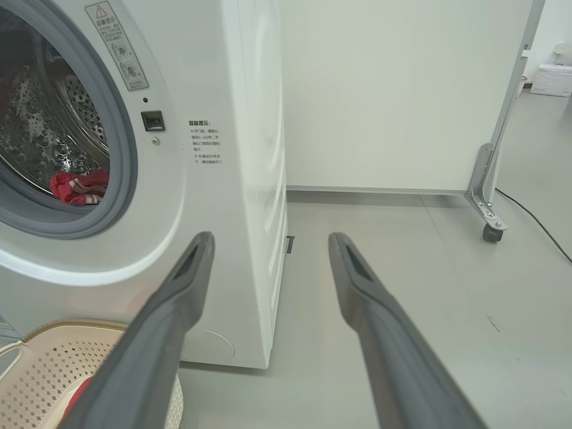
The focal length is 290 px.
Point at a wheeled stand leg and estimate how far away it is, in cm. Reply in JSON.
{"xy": [494, 230], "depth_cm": 75.7}
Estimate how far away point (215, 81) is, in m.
0.253
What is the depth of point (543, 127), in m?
1.562
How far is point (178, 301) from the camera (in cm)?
7.9
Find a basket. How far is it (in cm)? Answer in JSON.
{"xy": [65, 349], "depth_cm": 48.5}
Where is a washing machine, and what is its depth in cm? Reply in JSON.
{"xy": [173, 60], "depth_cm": 24.8}
